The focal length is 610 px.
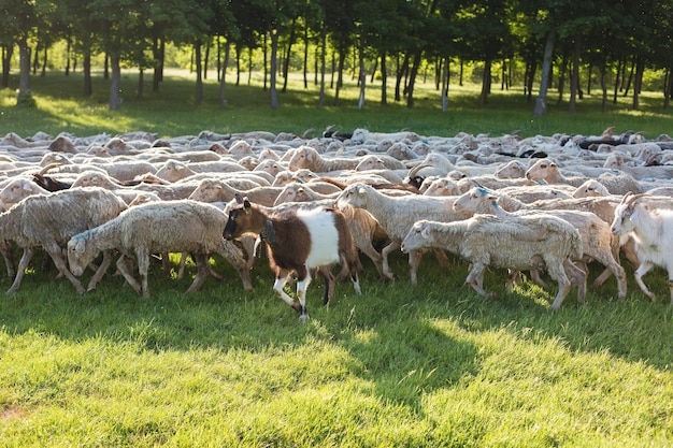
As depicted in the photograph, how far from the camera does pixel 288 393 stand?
485 cm

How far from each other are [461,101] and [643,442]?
40.9 meters

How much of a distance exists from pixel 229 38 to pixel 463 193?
1165 inches

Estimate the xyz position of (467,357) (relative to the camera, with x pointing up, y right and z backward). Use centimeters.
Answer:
(-121, 119, -558)

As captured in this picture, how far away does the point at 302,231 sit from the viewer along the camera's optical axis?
21.6 feet

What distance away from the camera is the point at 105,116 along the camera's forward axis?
28.5 meters

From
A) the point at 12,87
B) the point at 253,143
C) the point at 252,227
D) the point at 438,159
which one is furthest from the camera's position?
the point at 12,87

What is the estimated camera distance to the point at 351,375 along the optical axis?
522cm

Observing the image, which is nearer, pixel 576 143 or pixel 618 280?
pixel 618 280

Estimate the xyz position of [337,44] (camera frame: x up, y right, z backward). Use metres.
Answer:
(11.81, 0.04, -40.28)

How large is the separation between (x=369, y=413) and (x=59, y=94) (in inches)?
1576

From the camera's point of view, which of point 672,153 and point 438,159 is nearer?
point 438,159

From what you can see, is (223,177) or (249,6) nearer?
(223,177)

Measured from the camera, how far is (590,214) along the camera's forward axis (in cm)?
745

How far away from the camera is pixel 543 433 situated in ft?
14.4

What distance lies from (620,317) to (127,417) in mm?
4955

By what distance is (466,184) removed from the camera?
9.62 m

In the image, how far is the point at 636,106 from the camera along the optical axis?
127 feet

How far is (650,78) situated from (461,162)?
2295 inches

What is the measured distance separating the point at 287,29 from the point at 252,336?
110ft

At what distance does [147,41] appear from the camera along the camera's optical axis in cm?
3362

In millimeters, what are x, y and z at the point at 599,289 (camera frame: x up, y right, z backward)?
(-823, 3298, -7684)

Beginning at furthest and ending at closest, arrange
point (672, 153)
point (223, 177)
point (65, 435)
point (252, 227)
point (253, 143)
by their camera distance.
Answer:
1. point (253, 143)
2. point (672, 153)
3. point (223, 177)
4. point (252, 227)
5. point (65, 435)
